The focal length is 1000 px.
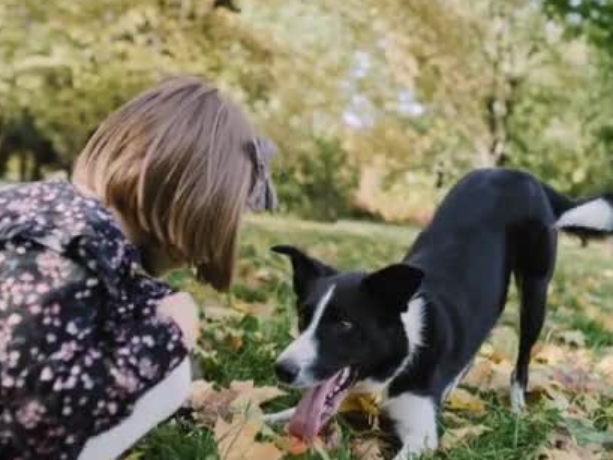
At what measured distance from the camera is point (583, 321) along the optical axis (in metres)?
5.84

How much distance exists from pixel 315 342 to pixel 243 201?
71cm

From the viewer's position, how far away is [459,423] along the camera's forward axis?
10.4ft

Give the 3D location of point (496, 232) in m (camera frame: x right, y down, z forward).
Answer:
(0.71, 0.01, 3.74)

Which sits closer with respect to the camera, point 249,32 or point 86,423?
point 86,423

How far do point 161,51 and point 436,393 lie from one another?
660cm

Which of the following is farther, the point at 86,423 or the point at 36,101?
the point at 36,101

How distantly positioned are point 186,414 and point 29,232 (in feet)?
3.43

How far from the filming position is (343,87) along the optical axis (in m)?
13.1

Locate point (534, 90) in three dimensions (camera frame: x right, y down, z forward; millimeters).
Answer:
(5832, -3568, 25474)

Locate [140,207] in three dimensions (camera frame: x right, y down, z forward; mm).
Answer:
(-342, -46, 2051)

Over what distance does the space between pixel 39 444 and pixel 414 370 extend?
4.73 feet

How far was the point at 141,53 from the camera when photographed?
8666 mm

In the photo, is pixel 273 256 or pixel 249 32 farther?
pixel 249 32

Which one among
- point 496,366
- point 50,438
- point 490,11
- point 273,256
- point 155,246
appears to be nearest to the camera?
point 50,438

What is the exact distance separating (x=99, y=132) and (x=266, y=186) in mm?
405

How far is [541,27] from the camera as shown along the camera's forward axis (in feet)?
77.0

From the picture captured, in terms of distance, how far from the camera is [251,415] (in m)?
2.74

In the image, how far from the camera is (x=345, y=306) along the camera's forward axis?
283 cm

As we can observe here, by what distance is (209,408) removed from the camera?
2.84m

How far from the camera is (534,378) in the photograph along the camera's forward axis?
3.80 meters

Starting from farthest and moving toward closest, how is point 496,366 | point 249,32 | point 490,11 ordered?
point 490,11, point 249,32, point 496,366

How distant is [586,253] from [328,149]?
5.80 metres
